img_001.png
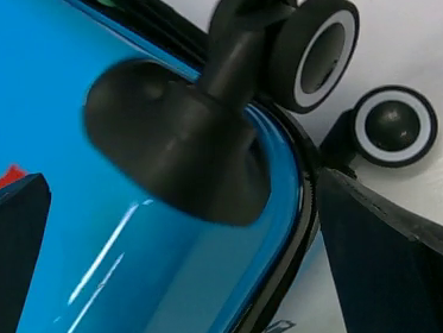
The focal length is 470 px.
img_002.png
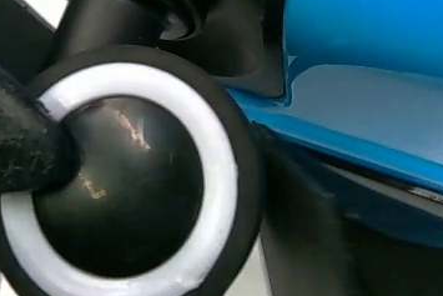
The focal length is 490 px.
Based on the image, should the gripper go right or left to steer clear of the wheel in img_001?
left

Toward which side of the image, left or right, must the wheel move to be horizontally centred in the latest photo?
right

